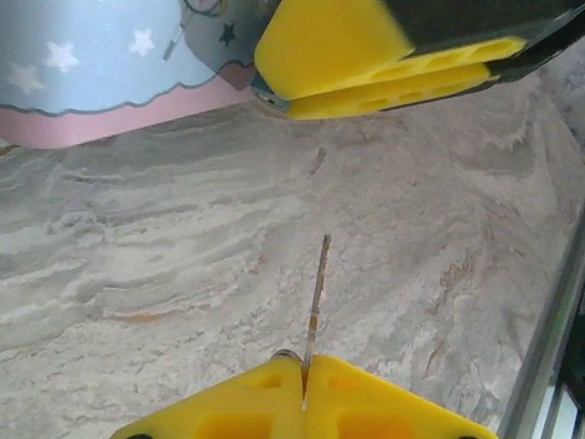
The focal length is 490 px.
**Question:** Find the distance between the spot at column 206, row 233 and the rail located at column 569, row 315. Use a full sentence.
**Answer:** The segment joining the spot at column 206, row 233 and the rail located at column 569, row 315 has a length of 35.2 cm.

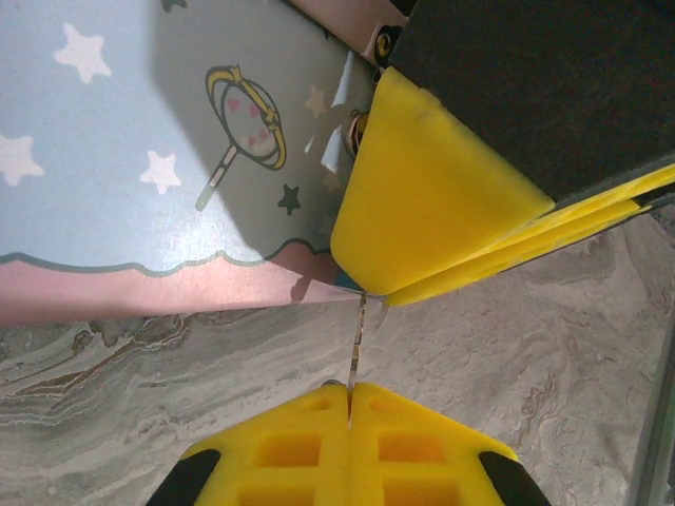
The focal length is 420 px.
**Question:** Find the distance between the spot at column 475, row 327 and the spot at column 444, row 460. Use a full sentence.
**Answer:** The segment joining the spot at column 475, row 327 and the spot at column 444, row 460 has a length of 24.0 cm.

